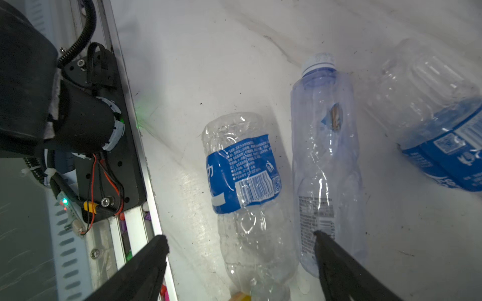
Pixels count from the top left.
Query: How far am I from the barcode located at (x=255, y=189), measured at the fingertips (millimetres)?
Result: about 40 mm
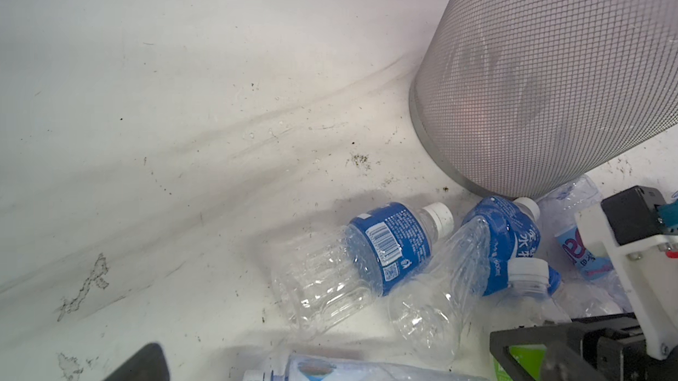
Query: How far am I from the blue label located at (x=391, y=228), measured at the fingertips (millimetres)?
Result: about 207 mm
